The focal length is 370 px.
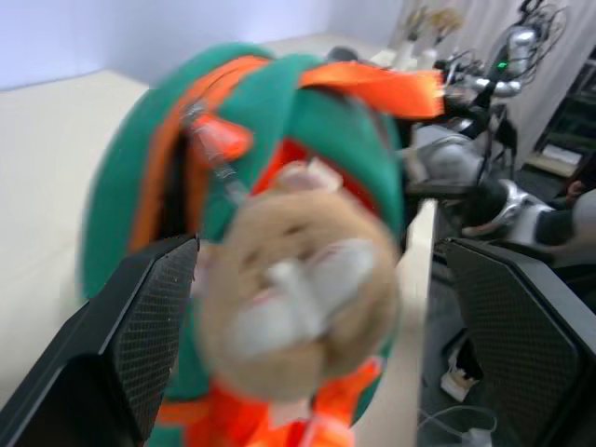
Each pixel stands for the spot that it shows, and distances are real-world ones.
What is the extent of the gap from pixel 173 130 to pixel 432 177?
10.00 inches

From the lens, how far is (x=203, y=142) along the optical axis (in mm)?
143

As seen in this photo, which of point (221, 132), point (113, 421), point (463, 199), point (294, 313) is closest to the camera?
point (113, 421)

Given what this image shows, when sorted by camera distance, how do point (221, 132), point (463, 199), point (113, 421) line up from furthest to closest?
point (463, 199) > point (221, 132) > point (113, 421)

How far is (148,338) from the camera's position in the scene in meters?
0.070

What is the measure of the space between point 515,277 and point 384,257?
40 mm

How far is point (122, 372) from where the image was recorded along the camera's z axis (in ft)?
0.199

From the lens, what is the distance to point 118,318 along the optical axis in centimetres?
6.1

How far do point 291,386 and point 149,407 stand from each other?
0.141ft

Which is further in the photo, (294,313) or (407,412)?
(407,412)

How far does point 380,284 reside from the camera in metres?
0.107

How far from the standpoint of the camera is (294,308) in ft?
0.328

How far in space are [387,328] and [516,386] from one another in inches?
1.57

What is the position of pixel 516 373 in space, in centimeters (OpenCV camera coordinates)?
(4.3, 2.9, 7.1)

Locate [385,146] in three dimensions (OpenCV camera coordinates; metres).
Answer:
(0.043, -0.039, 0.181)

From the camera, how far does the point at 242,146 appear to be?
147mm

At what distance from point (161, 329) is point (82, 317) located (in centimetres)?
1.7

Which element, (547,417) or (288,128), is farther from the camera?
(288,128)

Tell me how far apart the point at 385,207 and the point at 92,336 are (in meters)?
0.140

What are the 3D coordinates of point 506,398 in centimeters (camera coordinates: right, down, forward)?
(4.3, 3.6, 7.5)

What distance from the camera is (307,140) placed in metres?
0.163

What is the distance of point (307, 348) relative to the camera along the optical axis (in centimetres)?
10.0

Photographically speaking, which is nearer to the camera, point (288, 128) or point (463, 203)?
point (288, 128)
